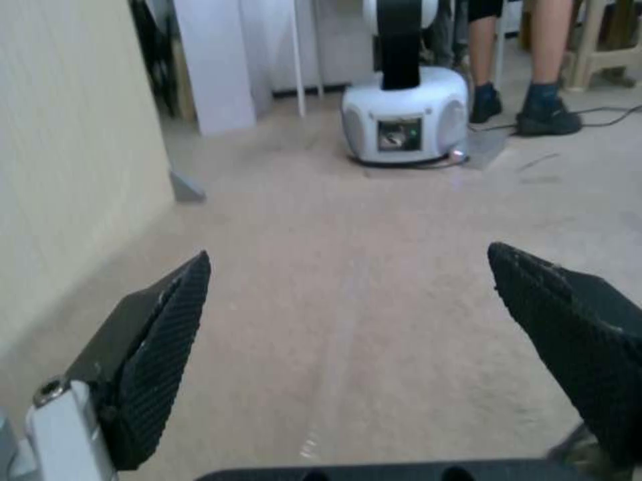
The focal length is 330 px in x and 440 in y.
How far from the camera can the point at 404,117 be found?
110.8 cm

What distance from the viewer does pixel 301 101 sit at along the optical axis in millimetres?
1868

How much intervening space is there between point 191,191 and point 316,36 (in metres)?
1.274

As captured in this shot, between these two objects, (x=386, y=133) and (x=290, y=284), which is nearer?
(x=290, y=284)

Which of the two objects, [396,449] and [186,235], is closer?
[396,449]

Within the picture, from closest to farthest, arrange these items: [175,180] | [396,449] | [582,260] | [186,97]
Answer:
[396,449], [582,260], [175,180], [186,97]

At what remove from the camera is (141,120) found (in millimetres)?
963

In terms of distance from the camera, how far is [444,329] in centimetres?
65.4

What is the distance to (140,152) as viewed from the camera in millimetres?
966

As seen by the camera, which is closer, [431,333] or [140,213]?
[431,333]

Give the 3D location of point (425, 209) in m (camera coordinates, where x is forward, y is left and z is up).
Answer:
(0.988, -0.315, 0.076)

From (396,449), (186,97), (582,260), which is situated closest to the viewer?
(396,449)

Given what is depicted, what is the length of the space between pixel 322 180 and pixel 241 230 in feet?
1.158

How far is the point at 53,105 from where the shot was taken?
745 mm

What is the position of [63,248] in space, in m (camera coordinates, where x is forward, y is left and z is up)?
(0.782, 0.624, -0.011)

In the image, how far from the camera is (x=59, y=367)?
66.1cm

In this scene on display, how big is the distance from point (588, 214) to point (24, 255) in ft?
4.625

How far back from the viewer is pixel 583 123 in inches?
54.02

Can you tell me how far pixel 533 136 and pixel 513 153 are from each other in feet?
0.590

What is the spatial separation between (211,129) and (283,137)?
482 millimetres

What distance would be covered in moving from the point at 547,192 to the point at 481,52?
25.41 inches

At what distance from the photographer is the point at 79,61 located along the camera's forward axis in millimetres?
793

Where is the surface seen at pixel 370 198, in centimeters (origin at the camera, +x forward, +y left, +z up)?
(106.7, -15.9, 11.0)
